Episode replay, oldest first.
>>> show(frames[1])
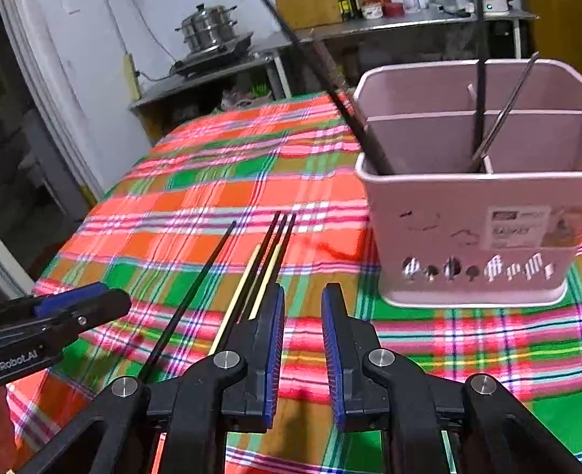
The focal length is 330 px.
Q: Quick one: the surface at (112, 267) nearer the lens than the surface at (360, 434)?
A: No
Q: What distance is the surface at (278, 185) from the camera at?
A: 382 millimetres
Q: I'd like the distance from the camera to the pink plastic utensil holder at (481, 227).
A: 160 millimetres
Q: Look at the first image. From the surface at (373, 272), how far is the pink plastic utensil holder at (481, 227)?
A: 110 millimetres
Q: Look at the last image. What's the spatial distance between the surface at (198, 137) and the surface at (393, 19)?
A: 1058 millimetres
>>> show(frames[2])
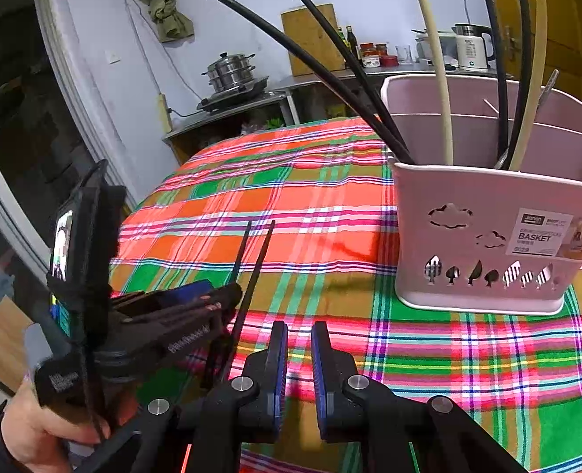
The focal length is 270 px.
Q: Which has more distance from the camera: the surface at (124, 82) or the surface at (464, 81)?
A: The surface at (124, 82)
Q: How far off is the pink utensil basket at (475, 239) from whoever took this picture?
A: 125 millimetres
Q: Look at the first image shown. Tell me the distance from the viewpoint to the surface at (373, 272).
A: 259 millimetres
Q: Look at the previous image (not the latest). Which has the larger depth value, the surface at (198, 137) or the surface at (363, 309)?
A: The surface at (198, 137)
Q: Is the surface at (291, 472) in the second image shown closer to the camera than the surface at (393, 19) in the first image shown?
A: Yes
